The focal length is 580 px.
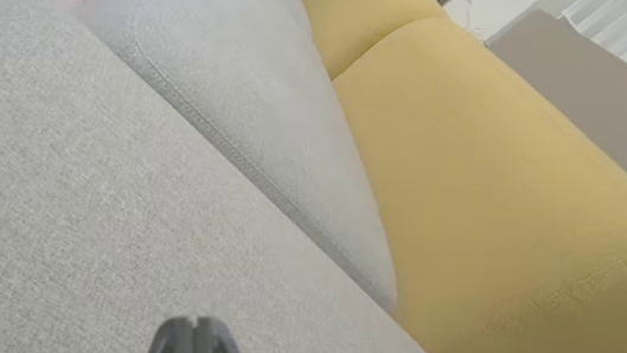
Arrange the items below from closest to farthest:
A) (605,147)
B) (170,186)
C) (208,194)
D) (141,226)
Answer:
(141,226), (170,186), (208,194), (605,147)

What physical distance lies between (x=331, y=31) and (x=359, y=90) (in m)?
0.513

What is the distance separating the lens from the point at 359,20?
1.937 metres

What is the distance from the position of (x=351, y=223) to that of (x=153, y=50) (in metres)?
0.350

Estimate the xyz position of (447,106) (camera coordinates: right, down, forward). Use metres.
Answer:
(0.258, -0.133, 1.281)

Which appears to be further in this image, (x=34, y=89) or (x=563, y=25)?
(x=563, y=25)

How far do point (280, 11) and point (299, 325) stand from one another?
45.33 inches

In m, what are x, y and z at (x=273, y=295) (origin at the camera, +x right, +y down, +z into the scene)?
(-0.026, 0.078, 0.384)

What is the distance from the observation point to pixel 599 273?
2.628 ft

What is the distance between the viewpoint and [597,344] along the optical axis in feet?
2.710

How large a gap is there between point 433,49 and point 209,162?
114.5 cm

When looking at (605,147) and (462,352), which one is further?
(605,147)

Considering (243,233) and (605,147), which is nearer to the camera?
(243,233)

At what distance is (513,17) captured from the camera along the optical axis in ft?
6.708

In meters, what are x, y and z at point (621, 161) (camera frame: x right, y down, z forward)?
(0.616, -0.020, 1.344)

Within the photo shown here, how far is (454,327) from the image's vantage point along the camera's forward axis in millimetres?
848

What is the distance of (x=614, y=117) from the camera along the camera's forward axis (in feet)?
4.770

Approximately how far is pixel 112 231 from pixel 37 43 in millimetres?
150

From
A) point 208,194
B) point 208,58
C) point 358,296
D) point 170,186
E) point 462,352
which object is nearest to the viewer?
point 170,186

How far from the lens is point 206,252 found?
0.348 metres

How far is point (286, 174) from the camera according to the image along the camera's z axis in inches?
29.19

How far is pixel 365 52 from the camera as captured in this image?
1.834 metres

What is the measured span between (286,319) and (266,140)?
38.5 cm
